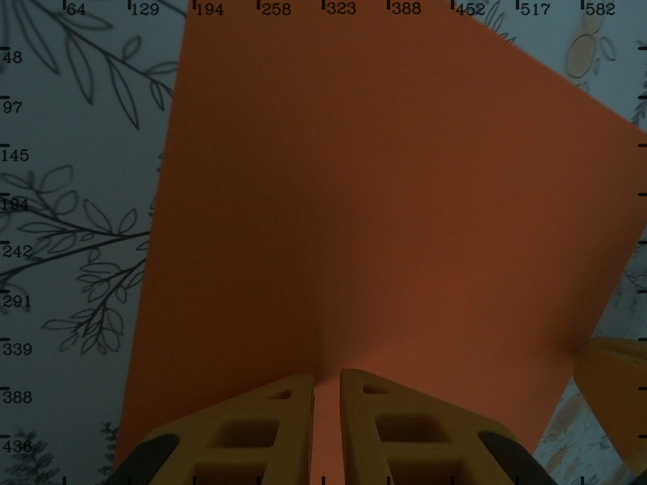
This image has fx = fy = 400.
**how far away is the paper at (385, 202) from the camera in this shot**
8.8 centimeters

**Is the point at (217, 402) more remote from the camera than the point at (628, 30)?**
no

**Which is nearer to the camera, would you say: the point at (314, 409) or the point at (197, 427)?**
the point at (197, 427)

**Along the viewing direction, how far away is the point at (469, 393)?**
14.1 centimeters

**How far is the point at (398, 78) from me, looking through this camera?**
7.8 centimeters

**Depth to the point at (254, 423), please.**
7.2 centimeters

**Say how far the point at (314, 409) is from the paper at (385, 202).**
5.6 centimeters

